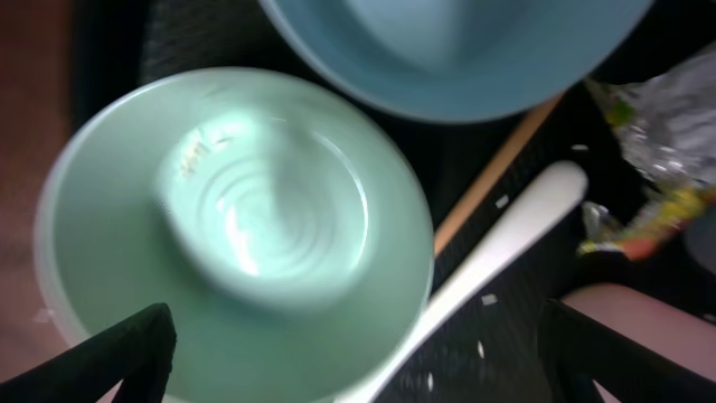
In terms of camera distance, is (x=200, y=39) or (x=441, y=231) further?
(x=441, y=231)

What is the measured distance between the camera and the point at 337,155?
0.497ft

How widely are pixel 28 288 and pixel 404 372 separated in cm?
18.2

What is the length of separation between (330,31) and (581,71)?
0.287 ft

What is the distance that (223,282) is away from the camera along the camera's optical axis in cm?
16.5

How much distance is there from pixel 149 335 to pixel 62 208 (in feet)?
0.196

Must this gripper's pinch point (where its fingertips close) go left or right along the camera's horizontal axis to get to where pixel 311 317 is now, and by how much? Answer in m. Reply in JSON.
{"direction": "left", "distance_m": 0.020}

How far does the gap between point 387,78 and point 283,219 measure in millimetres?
73

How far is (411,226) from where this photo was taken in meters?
0.141

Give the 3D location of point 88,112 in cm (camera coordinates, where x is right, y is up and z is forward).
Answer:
(-10.7, 3.5, 14.4)

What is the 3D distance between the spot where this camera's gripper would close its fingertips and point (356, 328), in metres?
0.062

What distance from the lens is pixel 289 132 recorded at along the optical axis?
5.84 inches

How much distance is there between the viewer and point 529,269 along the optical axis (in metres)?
0.174

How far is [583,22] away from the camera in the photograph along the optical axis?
0.384 feet

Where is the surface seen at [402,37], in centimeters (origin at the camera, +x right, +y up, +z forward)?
(1.9, 6.4, 14.2)

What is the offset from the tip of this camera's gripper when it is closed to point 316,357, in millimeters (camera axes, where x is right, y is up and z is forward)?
(-16, -33, 60)

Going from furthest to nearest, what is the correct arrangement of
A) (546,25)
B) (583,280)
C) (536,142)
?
(583,280)
(536,142)
(546,25)

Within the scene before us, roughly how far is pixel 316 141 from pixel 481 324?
0.121 metres

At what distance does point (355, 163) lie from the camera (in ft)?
0.499

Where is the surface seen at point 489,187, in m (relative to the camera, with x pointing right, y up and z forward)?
(0.060, 0.006, 0.161)

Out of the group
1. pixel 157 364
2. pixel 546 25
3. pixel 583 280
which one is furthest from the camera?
pixel 583 280

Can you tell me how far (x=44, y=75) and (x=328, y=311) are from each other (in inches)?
5.92

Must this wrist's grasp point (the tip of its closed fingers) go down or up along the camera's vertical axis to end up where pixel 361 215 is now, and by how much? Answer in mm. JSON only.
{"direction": "up", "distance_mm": 28}

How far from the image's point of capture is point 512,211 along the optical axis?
16.3 cm

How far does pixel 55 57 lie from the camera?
139 mm

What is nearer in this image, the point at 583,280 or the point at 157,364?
the point at 157,364

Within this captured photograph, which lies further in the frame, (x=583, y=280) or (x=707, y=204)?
(x=583, y=280)
